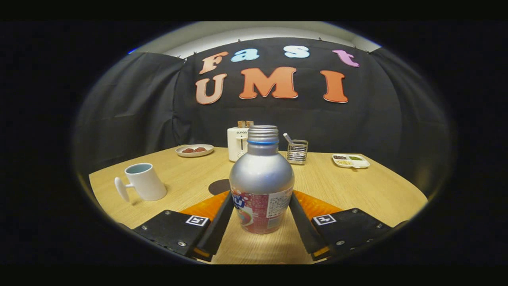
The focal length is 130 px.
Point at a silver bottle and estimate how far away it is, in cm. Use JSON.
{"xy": [262, 176], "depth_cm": 10.5}
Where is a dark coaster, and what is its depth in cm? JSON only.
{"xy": [219, 186], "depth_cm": 30.4}
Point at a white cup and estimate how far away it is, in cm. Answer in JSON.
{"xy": [152, 190], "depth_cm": 18.3}
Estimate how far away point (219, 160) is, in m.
0.531
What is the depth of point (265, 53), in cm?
63.8
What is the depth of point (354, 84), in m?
0.582
